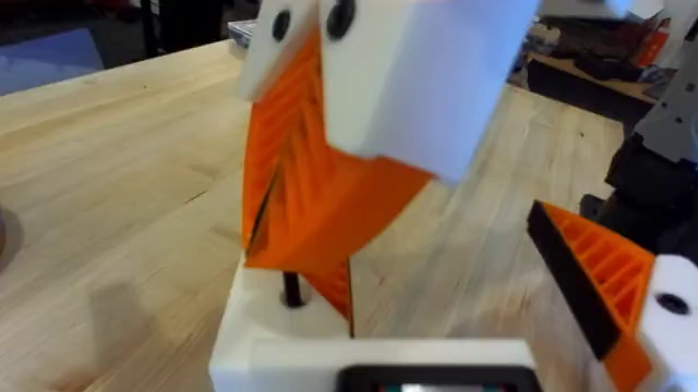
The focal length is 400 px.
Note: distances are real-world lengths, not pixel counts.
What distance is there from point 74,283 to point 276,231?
0.27 meters

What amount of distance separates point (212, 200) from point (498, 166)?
0.41 m

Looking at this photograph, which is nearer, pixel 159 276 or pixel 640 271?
pixel 640 271

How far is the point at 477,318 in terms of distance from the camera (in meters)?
0.36

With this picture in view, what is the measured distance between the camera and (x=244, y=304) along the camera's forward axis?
0.397 feet

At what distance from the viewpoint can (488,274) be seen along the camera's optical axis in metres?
0.41

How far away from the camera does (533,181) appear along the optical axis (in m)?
0.57

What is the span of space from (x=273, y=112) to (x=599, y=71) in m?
1.88

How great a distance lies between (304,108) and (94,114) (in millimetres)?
492

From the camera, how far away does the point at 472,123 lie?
0.10m

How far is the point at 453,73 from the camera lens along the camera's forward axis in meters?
0.09

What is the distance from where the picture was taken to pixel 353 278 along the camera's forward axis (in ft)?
1.21

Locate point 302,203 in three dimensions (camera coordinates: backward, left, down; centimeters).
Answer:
(-11.7, 1.3, 0.1)

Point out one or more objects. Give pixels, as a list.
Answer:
- holder (286,338)

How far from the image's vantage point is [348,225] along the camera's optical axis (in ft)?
0.37

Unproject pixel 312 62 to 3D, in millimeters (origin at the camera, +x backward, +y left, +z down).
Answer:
(-131, 11, -45)

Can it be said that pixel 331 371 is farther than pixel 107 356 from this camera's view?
No

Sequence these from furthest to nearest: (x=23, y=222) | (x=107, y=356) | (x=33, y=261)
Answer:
(x=23, y=222) → (x=33, y=261) → (x=107, y=356)
